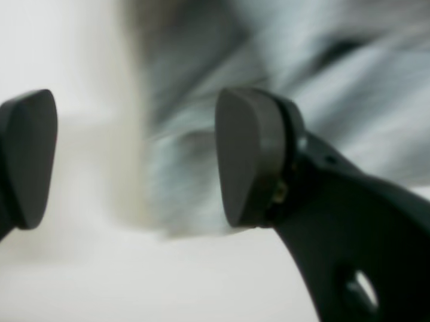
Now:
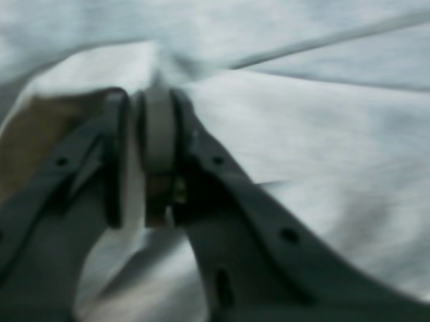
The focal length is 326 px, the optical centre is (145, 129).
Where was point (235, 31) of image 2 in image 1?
out of view
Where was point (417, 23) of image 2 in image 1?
out of view
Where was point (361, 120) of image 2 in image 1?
out of view
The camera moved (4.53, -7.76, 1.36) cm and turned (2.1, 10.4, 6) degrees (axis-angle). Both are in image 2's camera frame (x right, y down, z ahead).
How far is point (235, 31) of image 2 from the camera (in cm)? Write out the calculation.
Same point in image 1: out of view, so can't triangulate
Estimated depth ≈ 14.3 cm
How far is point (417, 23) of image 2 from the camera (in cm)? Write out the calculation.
Same point in image 1: out of view, so can't triangulate
Estimated depth ≈ 13.7 cm
